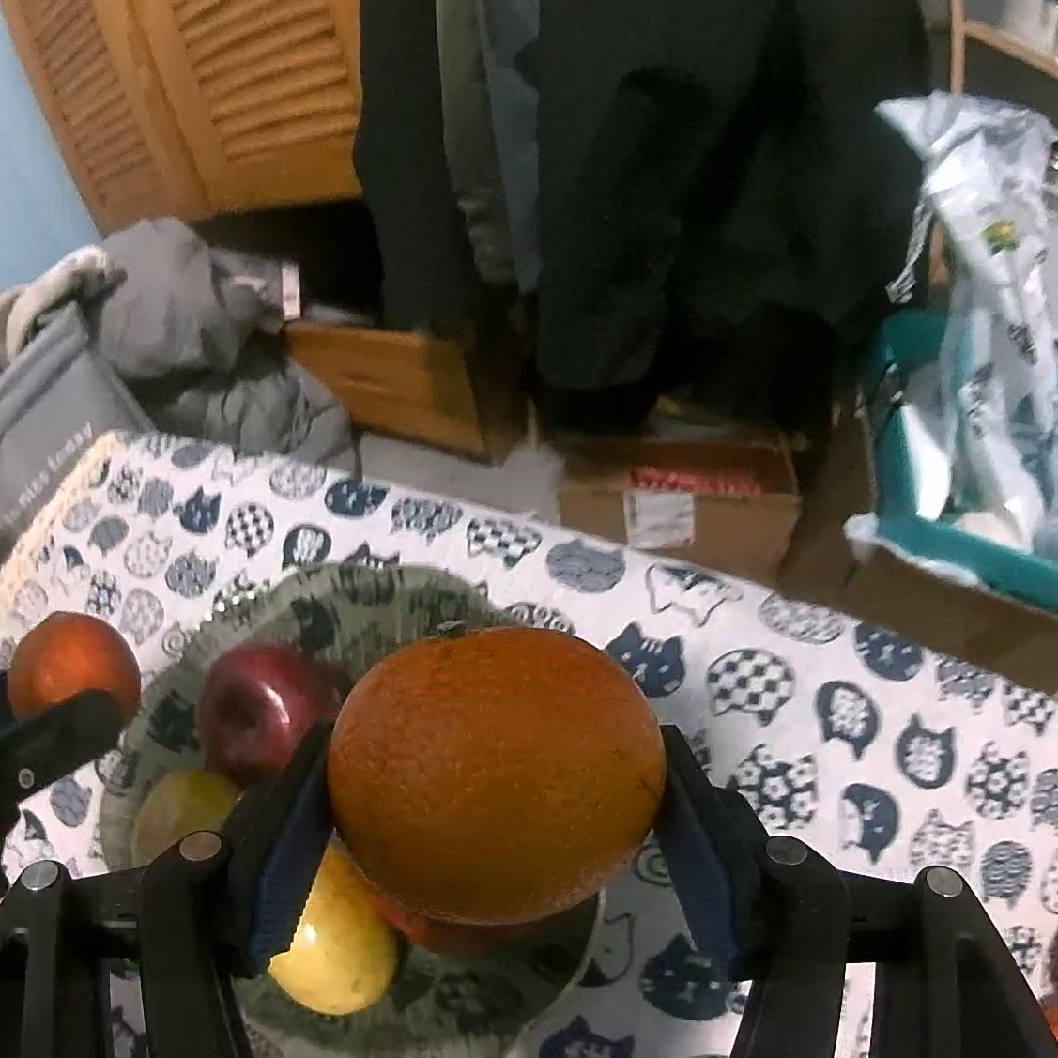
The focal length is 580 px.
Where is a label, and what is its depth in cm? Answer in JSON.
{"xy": [659, 518], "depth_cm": 59.6}
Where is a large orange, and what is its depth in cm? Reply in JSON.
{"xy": [498, 763], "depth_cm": 8.4}
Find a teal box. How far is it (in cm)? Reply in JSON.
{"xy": [910, 335], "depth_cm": 37.9}
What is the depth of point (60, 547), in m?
0.373
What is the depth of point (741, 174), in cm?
34.5
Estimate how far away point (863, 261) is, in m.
0.320
